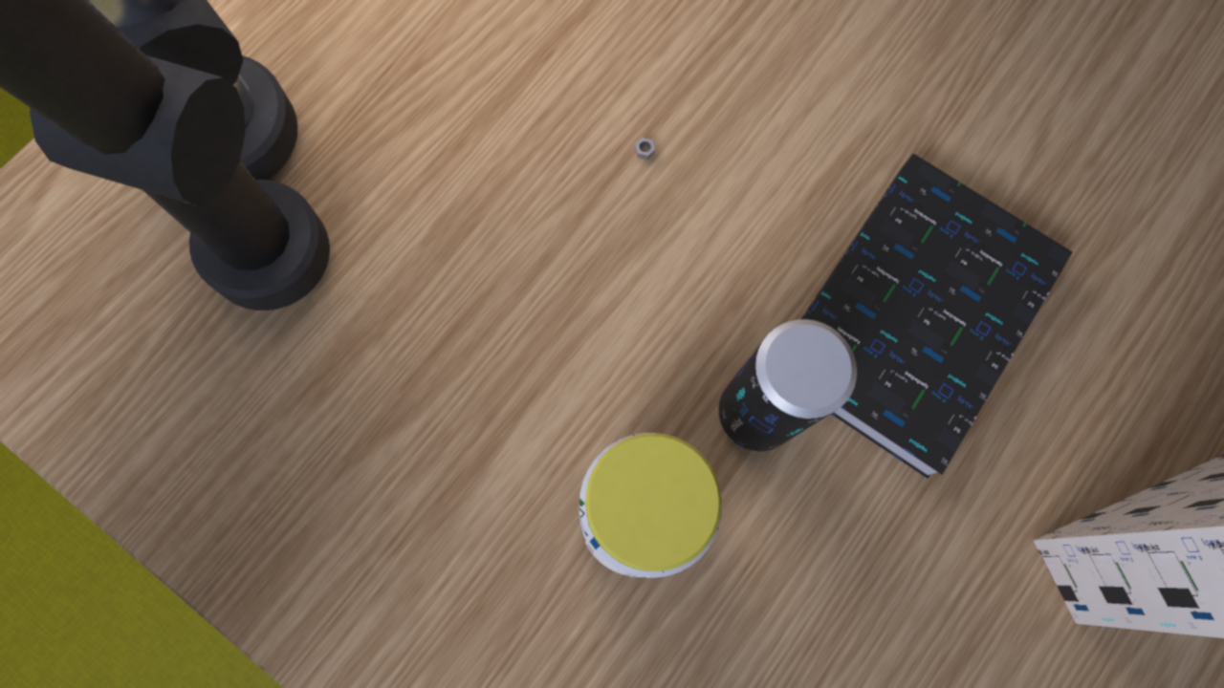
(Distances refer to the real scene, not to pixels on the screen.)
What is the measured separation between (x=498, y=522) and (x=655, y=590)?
0.108 meters

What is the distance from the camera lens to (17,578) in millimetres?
1402

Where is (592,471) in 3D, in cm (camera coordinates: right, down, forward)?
(-1.0, 6.6, 44.9)

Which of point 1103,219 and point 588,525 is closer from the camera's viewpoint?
point 588,525

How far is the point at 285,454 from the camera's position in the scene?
1.834 feet

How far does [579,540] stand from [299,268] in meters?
0.250

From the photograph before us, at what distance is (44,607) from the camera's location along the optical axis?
4.569 feet

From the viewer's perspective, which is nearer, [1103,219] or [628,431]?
[628,431]

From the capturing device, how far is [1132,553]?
0.468 m

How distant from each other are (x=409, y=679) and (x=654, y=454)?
22.0 centimetres

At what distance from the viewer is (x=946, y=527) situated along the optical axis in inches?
22.18

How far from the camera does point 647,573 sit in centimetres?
45.3

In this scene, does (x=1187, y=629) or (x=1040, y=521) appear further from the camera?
(x=1040, y=521)

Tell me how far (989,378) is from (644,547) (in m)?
0.275

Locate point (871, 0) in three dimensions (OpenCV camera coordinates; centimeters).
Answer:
(19.9, -26.4, 66.5)

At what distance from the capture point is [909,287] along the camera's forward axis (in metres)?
0.580

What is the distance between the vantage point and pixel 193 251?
55.6cm

